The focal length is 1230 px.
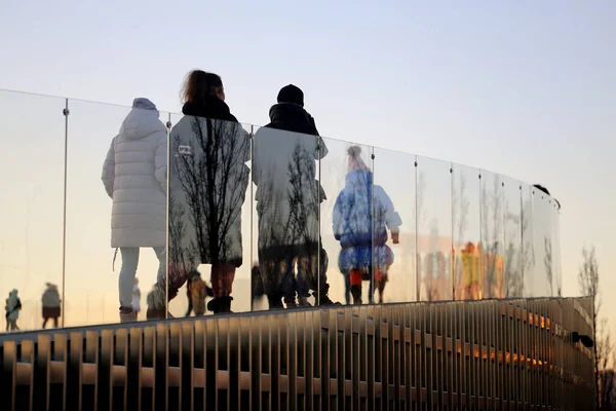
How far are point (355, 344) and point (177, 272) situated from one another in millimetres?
3405

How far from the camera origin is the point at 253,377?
452 inches

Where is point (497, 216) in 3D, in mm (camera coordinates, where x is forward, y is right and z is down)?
(19156, 2945, 168)

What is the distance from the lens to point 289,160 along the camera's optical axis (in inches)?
494

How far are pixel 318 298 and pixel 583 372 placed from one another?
1725 centimetres

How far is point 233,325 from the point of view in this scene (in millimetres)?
11289

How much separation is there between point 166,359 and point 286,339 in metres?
2.10

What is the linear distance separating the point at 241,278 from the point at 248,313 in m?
0.34

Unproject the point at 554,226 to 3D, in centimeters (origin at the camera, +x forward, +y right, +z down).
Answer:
(2484, 498, 42)

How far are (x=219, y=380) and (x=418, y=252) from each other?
221 inches

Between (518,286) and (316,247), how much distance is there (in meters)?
8.32

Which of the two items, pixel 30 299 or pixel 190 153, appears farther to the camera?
pixel 190 153

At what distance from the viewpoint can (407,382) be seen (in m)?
15.0

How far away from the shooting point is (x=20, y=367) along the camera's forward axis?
881cm

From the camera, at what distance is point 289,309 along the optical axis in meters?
12.4

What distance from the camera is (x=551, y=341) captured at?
23.0m

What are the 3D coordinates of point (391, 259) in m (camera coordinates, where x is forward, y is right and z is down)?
(15.17, 1.03, 0.66)

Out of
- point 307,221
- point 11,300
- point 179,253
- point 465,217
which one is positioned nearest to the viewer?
point 11,300

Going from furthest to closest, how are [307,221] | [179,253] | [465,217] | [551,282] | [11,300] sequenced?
1. [551,282]
2. [465,217]
3. [307,221]
4. [179,253]
5. [11,300]

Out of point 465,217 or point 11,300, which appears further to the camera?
point 465,217

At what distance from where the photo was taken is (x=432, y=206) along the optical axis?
16250 mm

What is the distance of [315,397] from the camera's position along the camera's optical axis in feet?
41.2

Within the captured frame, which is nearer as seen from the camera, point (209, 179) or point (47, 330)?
point (47, 330)
